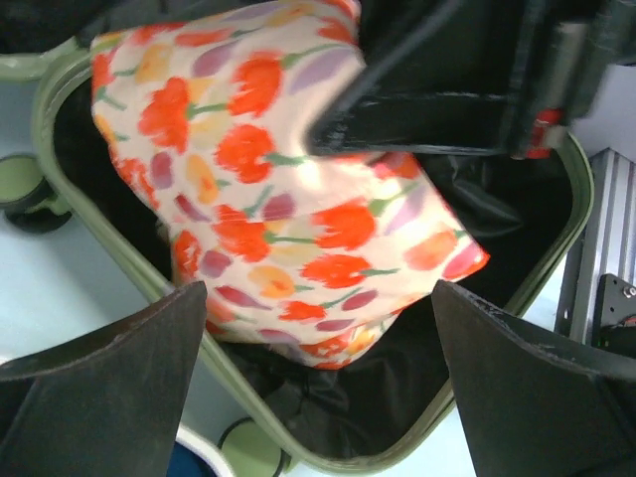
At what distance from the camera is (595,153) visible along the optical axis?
0.615 meters

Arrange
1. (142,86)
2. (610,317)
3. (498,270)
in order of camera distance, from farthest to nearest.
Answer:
(610,317) > (498,270) > (142,86)

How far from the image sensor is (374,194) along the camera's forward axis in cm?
18.5

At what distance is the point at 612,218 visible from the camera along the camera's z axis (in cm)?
55.8

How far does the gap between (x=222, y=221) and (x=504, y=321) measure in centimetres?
16.1

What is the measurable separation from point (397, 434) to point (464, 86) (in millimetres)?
248

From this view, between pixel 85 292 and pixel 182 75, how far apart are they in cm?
24.2

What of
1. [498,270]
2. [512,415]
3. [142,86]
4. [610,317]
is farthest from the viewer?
[610,317]

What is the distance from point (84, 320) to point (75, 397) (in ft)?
1.052

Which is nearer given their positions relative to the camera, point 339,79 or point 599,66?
point 599,66

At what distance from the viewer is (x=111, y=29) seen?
314 mm

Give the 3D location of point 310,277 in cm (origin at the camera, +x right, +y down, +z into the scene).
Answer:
(-0.7, 2.0, 22.5)

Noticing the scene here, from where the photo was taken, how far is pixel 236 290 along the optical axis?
247 mm

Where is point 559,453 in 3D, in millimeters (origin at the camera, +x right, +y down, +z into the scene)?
(44, 39, 71)

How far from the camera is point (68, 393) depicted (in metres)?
0.068

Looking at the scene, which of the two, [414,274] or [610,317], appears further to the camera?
[610,317]

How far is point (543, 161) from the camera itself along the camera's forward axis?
44.0 cm

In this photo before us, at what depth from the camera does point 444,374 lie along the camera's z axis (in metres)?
0.320

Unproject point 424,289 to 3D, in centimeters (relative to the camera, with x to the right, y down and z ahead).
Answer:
(6.0, 2.8, 22.8)

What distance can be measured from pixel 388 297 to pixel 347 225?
6.2cm

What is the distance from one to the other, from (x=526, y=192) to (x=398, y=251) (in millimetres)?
327

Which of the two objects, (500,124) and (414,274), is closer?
(500,124)

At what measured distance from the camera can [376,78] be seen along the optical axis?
0.490 ft
